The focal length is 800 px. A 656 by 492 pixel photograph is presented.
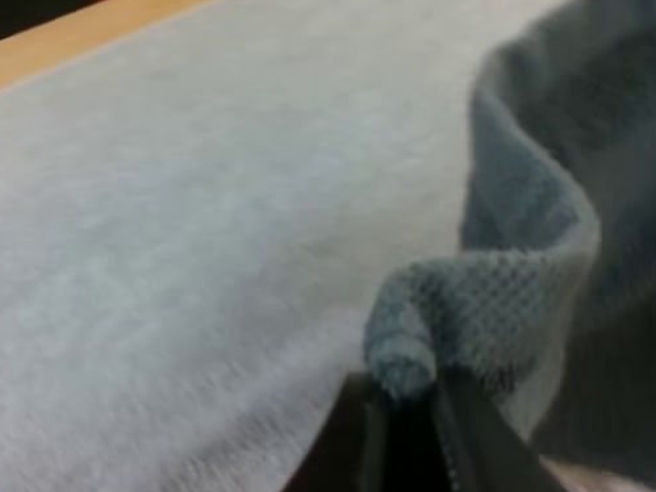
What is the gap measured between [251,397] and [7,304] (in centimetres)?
13.0

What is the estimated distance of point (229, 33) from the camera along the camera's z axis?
1.643ft

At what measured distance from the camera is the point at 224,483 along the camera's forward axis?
38.5 centimetres

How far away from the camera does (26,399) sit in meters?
0.392

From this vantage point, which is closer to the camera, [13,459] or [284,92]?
[13,459]

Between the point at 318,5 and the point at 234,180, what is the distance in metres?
0.143

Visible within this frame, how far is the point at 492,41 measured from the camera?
52.9 centimetres

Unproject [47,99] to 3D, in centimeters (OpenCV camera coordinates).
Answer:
(-15.8, -8.3, 46.4)

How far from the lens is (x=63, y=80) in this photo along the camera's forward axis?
0.470 m

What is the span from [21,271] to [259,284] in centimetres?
12.0

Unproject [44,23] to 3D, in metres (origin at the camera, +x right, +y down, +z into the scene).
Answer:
(-0.169, -0.133, 0.489)

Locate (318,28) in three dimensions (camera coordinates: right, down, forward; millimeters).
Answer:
(-6, -139, 513)

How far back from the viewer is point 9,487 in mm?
374

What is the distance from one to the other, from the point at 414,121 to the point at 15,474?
290 millimetres

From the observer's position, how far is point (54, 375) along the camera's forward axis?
398 mm

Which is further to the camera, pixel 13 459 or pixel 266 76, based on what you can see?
pixel 266 76

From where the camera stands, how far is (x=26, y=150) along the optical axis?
448 millimetres

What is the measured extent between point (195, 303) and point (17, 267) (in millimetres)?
91

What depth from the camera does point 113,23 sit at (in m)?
0.495

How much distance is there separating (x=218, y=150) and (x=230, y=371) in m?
0.131
